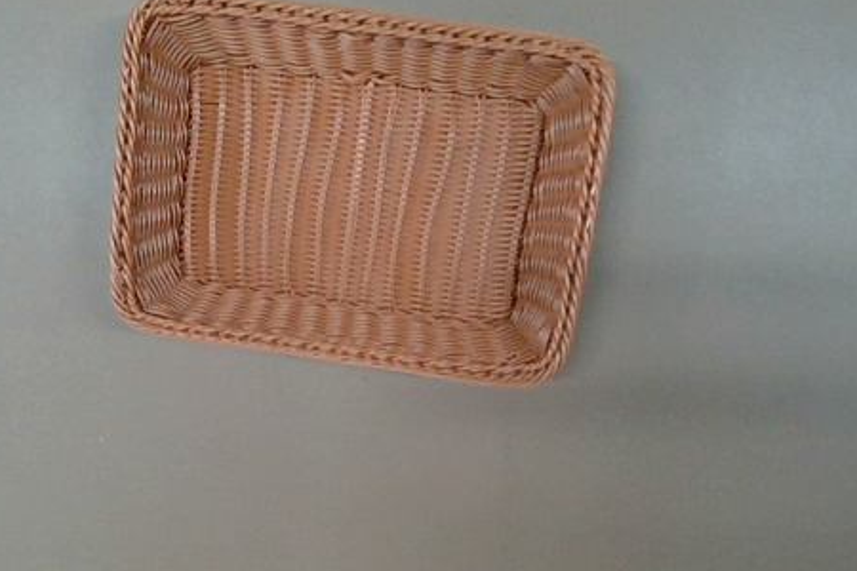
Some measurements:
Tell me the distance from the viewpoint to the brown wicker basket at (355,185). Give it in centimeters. 58.2 centimeters
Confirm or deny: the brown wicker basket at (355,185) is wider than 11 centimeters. yep
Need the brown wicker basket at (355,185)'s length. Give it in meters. 0.343 meters
